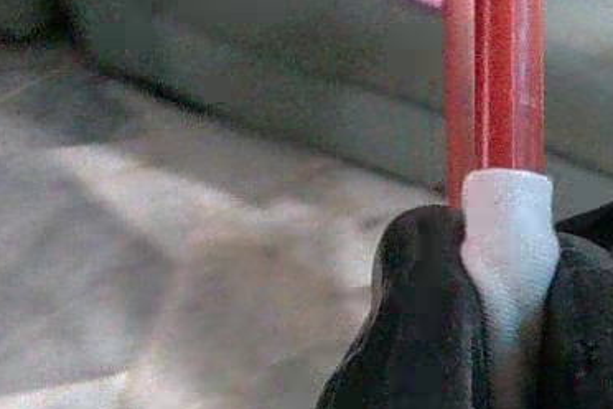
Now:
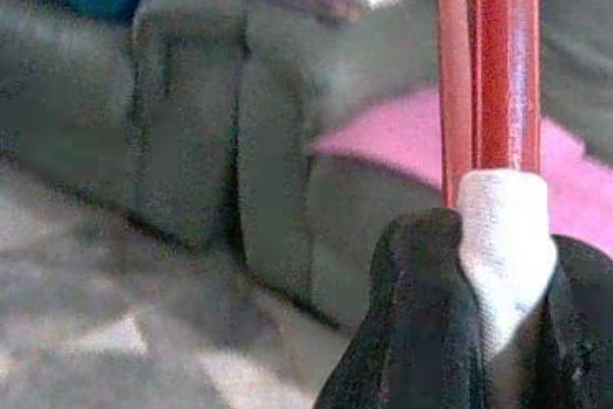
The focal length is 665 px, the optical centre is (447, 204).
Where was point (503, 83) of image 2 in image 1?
moved
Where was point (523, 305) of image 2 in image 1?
moved
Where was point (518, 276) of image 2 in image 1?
moved
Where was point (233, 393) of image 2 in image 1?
[100, 185]
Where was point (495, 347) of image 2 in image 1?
moved
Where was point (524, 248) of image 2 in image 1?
moved
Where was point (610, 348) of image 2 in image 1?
on the gripper
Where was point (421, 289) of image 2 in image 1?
on the gripper
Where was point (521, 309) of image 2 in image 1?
moved
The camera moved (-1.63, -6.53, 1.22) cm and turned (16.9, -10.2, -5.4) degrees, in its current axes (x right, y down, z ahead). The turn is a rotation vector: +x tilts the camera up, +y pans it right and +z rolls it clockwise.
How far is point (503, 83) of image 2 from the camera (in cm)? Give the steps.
Same point in image 1: it moved, so can't triangulate
Depth by eye ≈ 8.7 cm
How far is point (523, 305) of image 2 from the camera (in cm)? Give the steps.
Same point in image 1: it moved, so can't triangulate
Depth by eye ≈ 7.7 cm
